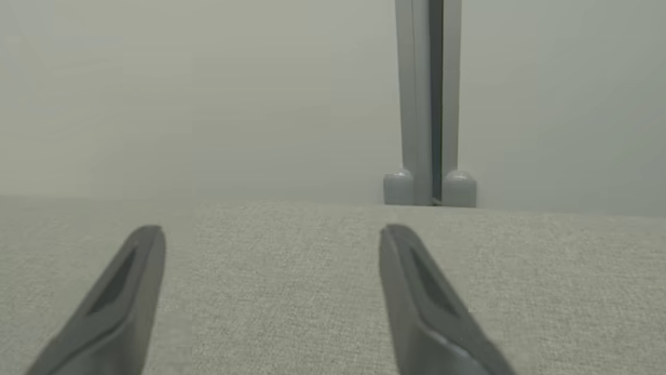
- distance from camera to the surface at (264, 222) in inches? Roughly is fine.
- 14 inches
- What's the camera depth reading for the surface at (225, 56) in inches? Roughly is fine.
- 26 inches
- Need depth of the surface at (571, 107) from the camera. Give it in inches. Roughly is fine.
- 24 inches
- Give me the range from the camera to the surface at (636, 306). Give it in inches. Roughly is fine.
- 10 inches
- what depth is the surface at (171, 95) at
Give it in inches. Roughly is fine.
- 28 inches
